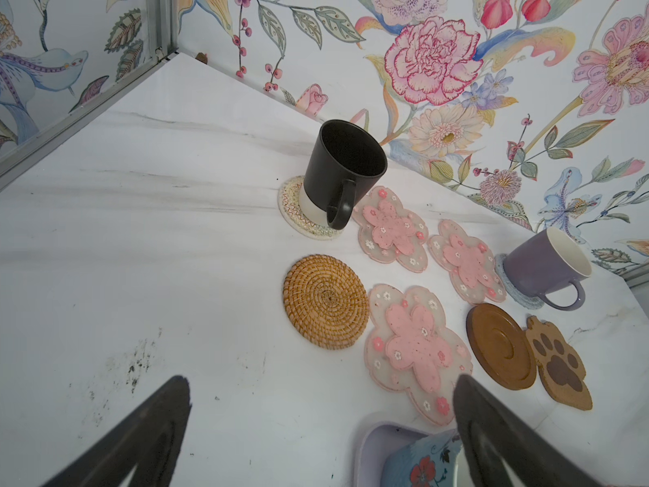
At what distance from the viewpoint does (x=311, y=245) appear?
35.3 cm

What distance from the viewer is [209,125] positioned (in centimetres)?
39.4

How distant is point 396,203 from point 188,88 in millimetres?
376

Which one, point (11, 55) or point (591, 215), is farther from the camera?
point (591, 215)

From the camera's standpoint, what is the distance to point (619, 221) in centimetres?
64.5

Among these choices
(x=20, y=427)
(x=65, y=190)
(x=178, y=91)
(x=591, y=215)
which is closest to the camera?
(x=20, y=427)

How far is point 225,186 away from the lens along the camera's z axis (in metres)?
0.348

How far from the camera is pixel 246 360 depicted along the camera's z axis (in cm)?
25.5

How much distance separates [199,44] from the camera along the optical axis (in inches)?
19.28

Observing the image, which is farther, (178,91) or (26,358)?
(178,91)

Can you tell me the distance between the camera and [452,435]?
0.646ft

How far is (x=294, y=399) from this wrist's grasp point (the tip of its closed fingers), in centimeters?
18.2

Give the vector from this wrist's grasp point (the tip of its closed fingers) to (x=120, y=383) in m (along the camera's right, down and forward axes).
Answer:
(-0.155, 0.052, 0.115)

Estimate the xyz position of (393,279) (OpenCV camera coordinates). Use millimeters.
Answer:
(95, 46, 381)

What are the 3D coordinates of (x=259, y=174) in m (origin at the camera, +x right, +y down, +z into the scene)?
(-0.091, -0.091, 0.382)

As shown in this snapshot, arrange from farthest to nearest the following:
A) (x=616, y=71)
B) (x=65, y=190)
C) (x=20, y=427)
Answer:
(x=616, y=71) > (x=65, y=190) > (x=20, y=427)

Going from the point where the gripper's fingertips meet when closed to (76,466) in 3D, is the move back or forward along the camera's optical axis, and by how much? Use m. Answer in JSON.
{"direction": "back", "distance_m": 0.036}

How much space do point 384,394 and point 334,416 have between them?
6.2cm

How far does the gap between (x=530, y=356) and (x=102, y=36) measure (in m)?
0.738

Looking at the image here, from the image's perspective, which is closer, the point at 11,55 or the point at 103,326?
the point at 103,326

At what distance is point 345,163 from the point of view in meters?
0.358

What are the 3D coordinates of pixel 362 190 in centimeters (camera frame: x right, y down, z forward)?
(4.3, -5.7, 31.0)

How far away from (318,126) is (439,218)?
275 millimetres

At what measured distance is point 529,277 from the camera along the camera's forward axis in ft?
1.487

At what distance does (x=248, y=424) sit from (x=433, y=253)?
1.127 feet

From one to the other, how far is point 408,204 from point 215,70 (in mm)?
405

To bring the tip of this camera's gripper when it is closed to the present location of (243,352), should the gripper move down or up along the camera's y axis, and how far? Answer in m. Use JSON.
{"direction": "down", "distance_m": 0.046}
